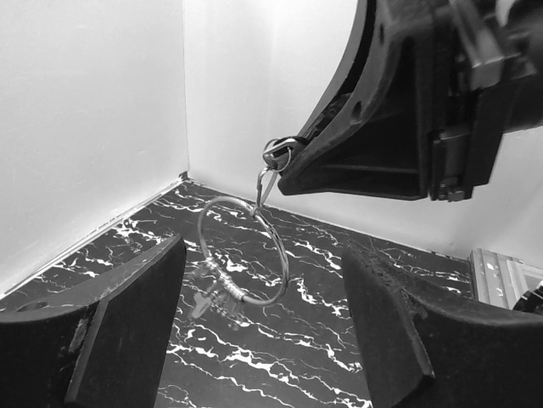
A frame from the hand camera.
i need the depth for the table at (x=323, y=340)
Approximately 49.7 cm.
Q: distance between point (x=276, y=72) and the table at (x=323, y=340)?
Approximately 54.1 cm.
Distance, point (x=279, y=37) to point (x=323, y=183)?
Approximately 59.8 cm.
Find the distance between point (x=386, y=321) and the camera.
Approximately 9.4 cm.
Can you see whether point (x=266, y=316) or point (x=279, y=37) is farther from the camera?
Point (x=279, y=37).
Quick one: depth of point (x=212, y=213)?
Approximately 78.2 cm.
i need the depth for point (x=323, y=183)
Approximately 18.7 cm.
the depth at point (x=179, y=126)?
Approximately 87.9 cm.
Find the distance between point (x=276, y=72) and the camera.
Approximately 71.6 cm.
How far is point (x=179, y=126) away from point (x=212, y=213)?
Approximately 26.8 cm.
